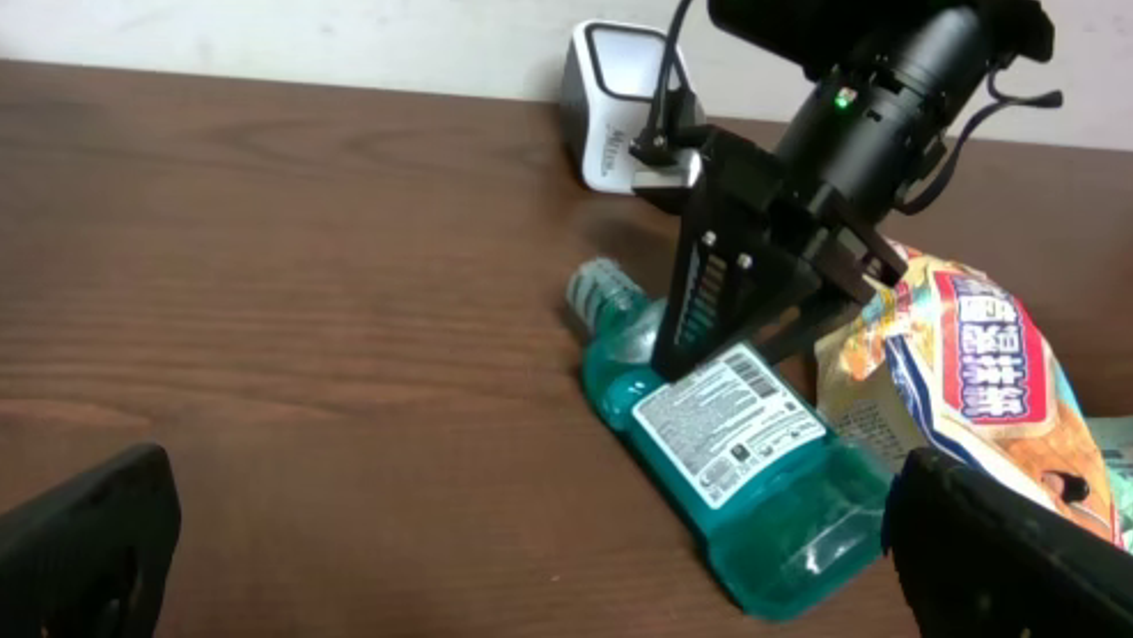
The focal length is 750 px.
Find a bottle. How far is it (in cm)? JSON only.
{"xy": [776, 489], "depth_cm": 28.0}
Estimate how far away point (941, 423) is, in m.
0.32
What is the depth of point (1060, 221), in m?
0.65
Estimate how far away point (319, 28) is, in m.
0.57
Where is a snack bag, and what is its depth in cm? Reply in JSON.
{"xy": [939, 370], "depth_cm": 32.9}
